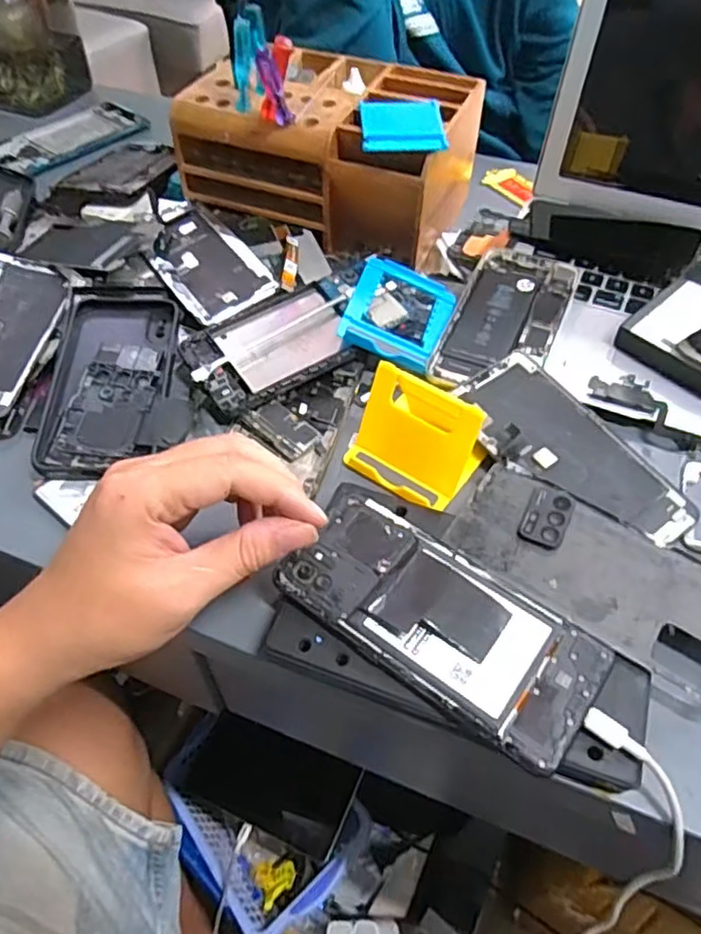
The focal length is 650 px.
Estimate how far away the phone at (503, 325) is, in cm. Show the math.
Edge pixels: (516, 249), (458, 386)
Actual size parallel to the image plane ≈ 10.7 cm
Size in the image = √((516 - 458)² + (386 - 249)²) = 149 px
Distance = focal length · actual size / size in the image = 650 · 10.7 / 149 = 46.7 cm
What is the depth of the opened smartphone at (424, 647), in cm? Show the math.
Edge pixels: (287, 557), (570, 746)
Actual size parallel to the image plane ≈ 16.7 cm
Size in the image = √((570 - 287)² + (746 - 557)²) = 340 px
Distance = focal length · actual size / size in the image = 650 · 16.7 / 340 = 31.9 cm
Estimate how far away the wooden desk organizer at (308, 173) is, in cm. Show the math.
Edge pixels: (170, 122), (472, 175)
Actual size parallel to the image plane ≈ 25.3 cm
Size in the image = √((472 - 170)² + (175 - 122)²) = 307 px
Distance = focal length · actual size / size in the image = 650 · 25.3 / 307 = 53.6 cm
